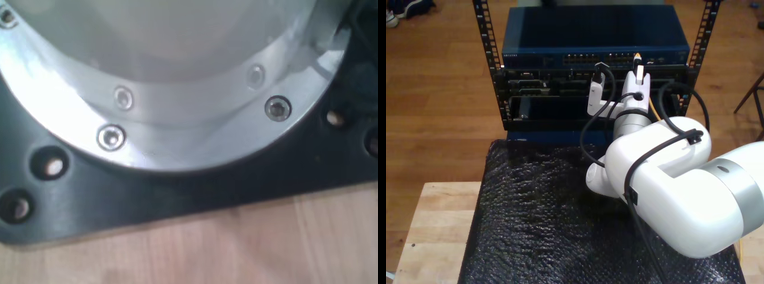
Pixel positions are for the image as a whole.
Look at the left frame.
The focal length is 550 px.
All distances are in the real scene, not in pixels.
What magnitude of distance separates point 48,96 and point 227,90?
0.06 meters

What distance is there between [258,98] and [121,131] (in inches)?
1.76

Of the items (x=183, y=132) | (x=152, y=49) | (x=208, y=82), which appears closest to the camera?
(x=152, y=49)

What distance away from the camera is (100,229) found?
0.586 feet

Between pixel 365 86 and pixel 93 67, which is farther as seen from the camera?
pixel 365 86

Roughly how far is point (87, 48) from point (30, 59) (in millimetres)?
58

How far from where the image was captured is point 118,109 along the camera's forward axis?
172 millimetres

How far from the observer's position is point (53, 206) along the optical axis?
0.18m

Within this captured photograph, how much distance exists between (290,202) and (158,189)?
0.04 meters

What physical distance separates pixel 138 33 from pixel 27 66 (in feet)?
0.24

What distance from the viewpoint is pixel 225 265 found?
0.18 metres

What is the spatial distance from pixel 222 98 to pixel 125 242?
58mm

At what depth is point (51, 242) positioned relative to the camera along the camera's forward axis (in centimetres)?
18.2

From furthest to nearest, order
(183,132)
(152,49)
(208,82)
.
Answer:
(183,132), (208,82), (152,49)

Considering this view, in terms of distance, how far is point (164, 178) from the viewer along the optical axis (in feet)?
0.60

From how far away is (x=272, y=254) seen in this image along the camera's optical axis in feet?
0.59

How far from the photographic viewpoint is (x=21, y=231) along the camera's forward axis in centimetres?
17.9

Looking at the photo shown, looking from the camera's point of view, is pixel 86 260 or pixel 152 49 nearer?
pixel 152 49

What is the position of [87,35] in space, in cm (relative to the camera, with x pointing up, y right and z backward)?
(2.3, -2.2, -12.3)

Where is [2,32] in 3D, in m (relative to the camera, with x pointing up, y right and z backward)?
(0.035, -0.060, -0.185)

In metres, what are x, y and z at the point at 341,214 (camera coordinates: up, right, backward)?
(-0.024, 0.052, -0.182)

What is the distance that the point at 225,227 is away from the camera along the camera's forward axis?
0.18 m

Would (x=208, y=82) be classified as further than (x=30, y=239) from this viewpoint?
No
